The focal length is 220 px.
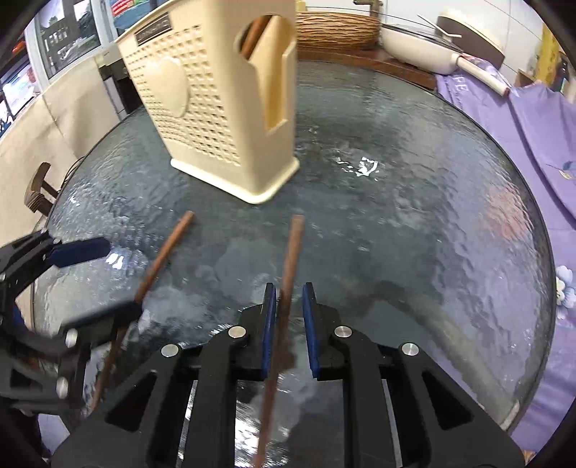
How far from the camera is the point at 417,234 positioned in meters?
0.149

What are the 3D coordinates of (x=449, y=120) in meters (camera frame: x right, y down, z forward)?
(0.268, -0.186, 0.260)

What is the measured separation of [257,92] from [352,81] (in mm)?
341

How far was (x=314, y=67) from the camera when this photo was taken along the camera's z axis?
0.398 meters

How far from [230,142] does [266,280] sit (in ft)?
0.296

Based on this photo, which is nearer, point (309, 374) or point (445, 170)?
point (309, 374)

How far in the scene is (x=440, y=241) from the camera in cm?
14.4

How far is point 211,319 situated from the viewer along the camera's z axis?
0.411ft

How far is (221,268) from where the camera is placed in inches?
5.68

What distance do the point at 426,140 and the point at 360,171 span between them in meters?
0.127

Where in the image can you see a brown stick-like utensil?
(254, 36)

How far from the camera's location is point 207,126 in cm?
12.7

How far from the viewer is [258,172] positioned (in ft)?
0.492

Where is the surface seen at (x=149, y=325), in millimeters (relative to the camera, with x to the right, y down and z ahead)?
(-95, 64, 122)

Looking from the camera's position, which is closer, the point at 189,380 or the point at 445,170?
the point at 189,380

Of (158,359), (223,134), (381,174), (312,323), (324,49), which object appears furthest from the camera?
(324,49)

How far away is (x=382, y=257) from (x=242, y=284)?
95 mm

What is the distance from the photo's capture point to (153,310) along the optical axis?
0.421ft
